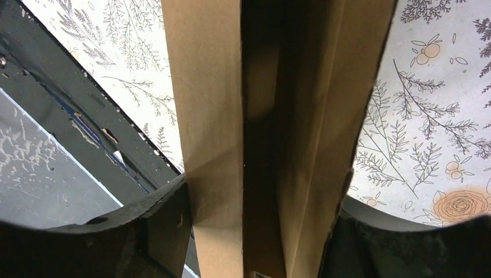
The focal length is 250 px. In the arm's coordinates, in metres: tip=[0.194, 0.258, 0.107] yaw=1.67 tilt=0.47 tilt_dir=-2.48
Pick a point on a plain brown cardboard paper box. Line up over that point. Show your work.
Plain brown cardboard paper box: pixel (224, 75)
Spot straight below the gripper: (246, 172)
Error right in the image ≈ 0.005 m, after correcting for the viewing angle (in raw pixels, the point is left of the landing spot)
Error up in the image ≈ 0.067 m
Image right, in the arm's axes = (cos(yaw), sin(yaw)) = (cos(1.67), sin(1.67)) = (-0.099, 0.995)
Image up, in the arm's axes = (-sin(yaw), cos(yaw)) = (-0.995, -0.099)
Move = error right × image right + error up × image up = 0.005 × (-0.099, 0.995) + 0.067 × (-0.995, -0.099) = (-0.067, -0.002) m
New position = tip + move = (0.194, 0.258) + (-0.067, -0.002) = (0.127, 0.256) m
Length of the move = √((-0.067)² + (-0.002)²) = 0.067 m
Lined up before the move (within 0.02 m)? 0.067 ≥ 0.02, so no
